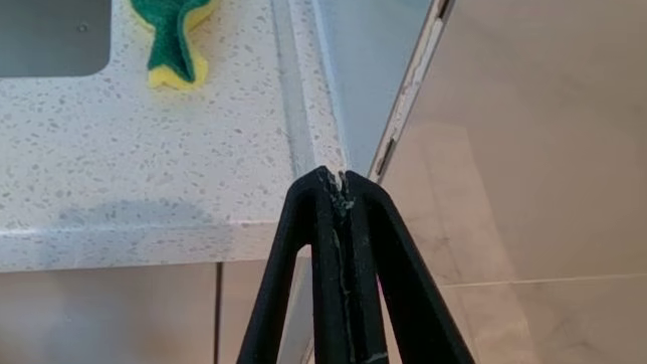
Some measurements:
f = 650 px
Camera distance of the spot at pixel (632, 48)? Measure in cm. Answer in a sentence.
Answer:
The spot at pixel (632, 48) lies at roughly 21.2 centimetres from the camera.
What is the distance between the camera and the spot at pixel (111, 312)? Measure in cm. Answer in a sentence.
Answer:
The estimated depth of the spot at pixel (111, 312) from the camera is 38.8 centimetres.
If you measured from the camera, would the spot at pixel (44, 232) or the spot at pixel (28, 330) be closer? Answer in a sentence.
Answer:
Of the spot at pixel (44, 232) and the spot at pixel (28, 330), nearest the camera position is the spot at pixel (44, 232).
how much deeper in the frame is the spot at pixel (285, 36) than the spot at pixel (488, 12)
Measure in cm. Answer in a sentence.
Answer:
The distance from the camera to the spot at pixel (285, 36) exceeds that to the spot at pixel (488, 12) by 17.4 centimetres.
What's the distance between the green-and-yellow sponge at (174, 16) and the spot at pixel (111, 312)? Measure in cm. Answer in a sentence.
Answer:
The segment joining the green-and-yellow sponge at (174, 16) and the spot at pixel (111, 312) has a length of 18.0 centimetres.
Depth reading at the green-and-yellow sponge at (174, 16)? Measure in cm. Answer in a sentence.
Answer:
The distance from the camera to the green-and-yellow sponge at (174, 16) comes out to 36.3 centimetres.
